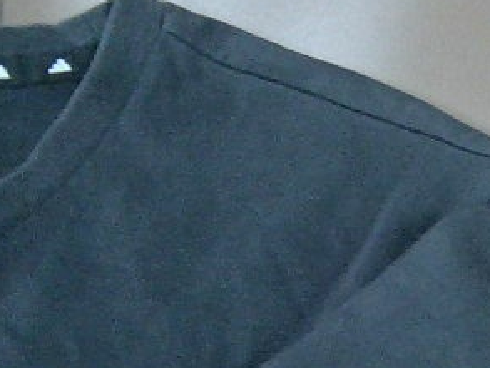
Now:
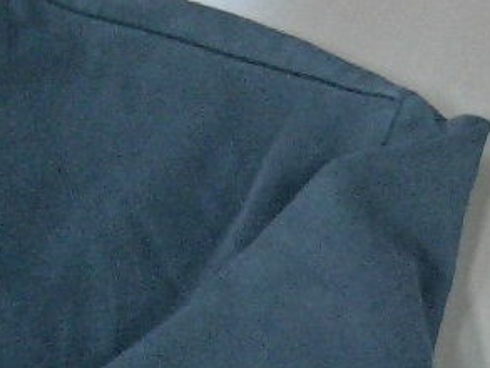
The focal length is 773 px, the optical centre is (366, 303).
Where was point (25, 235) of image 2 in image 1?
[180, 258]
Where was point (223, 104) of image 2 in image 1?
[351, 154]
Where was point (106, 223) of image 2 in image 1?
[247, 252]
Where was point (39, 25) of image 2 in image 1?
[198, 78]
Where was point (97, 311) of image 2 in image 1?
[237, 328]
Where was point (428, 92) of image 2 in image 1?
out of view
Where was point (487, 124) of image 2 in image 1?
out of view
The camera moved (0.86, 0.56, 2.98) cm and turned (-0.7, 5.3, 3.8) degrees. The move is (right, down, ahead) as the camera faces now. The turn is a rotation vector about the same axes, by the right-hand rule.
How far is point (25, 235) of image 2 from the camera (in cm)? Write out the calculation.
Match in image 1: (180, 258)
Lens distortion: small
With the camera's turn undone = (180, 258) rotated by (0.7, -5.3, -3.8) degrees = (99, 262)
Disparity in x = 99 - 25 = 74 px
Pixels from centre = 99 - 366 = -267 px
Depth = (focal length * move right - pixels from centre * move ahead) / disparity = (773 * 0.86 - (-267) * 2.98) / 74 = (664.78 - (-795.66)) / 74 = 1460.44 / 74 = 19.7 cm
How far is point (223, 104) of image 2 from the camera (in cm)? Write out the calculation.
Match in image 1: (351, 154)
Lens distortion: small
With the camera's turn undone = (351, 154) rotated by (0.7, -5.3, -3.8) degrees = (269, 147)
Disparity in x = 269 - 223 = 46 px
Pixels from centre = 269 - 366 = -97 px
Depth = (focal length * move right - pixels from centre * move ahead) / disparity = (773 * 0.86 - (-97) * 2.98) / 46 = (664.78 - (-289.06)) / 46 = 953.84 / 46 = 20.7 cm
